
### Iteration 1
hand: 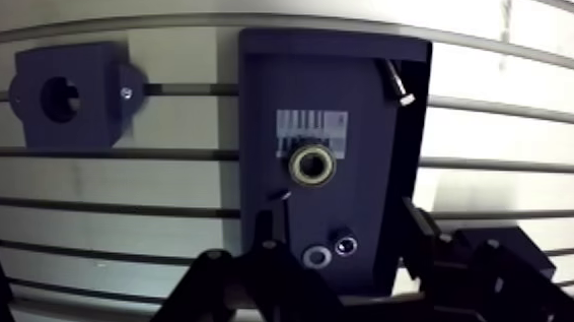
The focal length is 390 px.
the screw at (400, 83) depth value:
25.6 centimetres

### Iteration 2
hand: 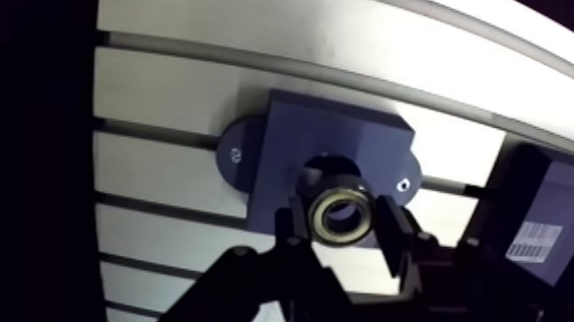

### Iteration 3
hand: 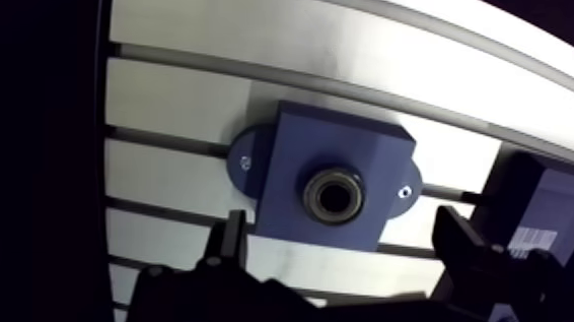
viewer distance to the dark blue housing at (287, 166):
20.3 centimetres
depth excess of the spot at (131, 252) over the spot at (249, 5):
6.3 centimetres
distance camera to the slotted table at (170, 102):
21.2 centimetres
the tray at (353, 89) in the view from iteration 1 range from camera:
26.8 centimetres
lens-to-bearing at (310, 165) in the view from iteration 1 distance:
28.4 centimetres
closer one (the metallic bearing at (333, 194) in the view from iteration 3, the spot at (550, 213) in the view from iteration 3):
the metallic bearing at (333, 194) in the view from iteration 3
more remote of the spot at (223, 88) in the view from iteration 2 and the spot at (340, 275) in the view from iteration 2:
the spot at (340, 275) in the view from iteration 2
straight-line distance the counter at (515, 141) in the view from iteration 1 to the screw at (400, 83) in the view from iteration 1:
13.2 centimetres
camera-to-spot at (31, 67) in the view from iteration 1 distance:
22.9 centimetres
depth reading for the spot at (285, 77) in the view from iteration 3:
21.5 centimetres
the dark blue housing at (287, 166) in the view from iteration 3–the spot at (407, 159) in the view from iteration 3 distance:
6.5 centimetres
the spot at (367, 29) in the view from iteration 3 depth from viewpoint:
20.0 centimetres
